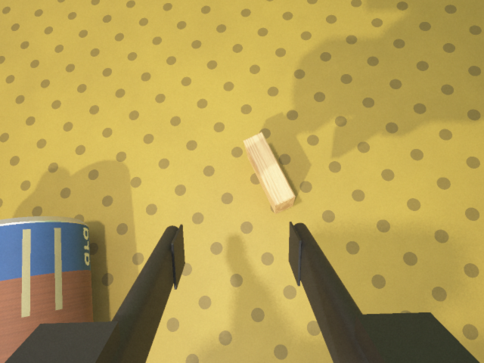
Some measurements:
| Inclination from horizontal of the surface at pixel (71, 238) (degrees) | 78° |
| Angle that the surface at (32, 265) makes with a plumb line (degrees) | 50° |
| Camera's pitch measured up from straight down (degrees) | 16° |
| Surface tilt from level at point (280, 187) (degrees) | 0° |
